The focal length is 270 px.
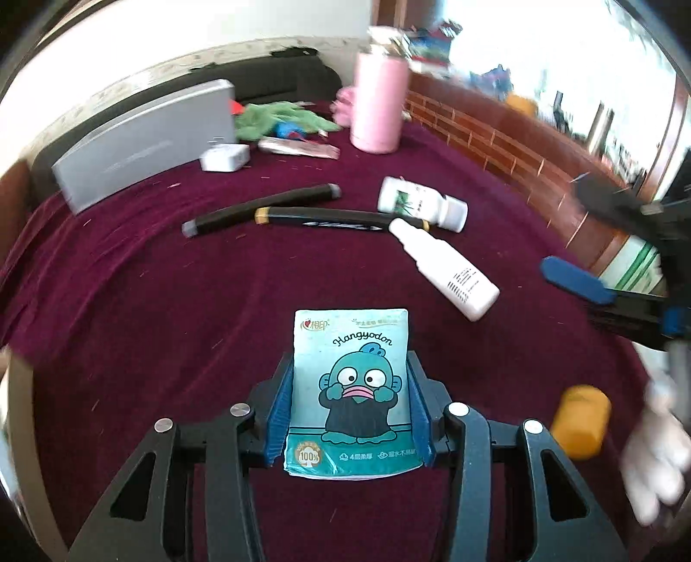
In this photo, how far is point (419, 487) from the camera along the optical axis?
110 millimetres

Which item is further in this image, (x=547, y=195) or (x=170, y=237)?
(x=547, y=195)

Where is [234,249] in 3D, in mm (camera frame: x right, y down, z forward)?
(-91, -35, 201)

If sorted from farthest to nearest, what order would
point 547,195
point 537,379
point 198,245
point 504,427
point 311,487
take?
point 547,195
point 198,245
point 537,379
point 311,487
point 504,427

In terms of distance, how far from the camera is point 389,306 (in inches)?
7.03

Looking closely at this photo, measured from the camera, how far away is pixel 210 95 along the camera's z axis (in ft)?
0.764

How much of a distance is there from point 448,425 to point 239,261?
0.179m

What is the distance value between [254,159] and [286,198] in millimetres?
135

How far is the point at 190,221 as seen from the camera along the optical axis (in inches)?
8.00

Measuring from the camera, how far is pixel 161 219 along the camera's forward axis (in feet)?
0.726

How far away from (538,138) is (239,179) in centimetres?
82.1

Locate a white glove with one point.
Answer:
(660, 445)

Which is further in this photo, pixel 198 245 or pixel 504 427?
pixel 198 245

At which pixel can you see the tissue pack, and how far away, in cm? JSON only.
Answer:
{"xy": [351, 389], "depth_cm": 11.1}

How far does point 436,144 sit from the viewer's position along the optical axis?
356 millimetres

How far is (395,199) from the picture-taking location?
0.217 meters

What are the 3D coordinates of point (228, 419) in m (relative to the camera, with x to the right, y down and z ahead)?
(-0.040, 0.043, 0.076)

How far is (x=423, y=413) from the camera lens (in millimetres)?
88
